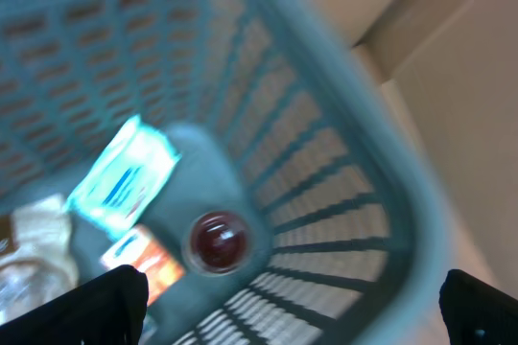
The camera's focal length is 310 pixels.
In which direction, right or left, would the mint-green tissue pack travel across the frame if it were taken away from the middle?
Answer: Left
If the robot shifts sideways to the camera's right, does it go toward or away from the mint-green tissue pack?
Answer: Away from
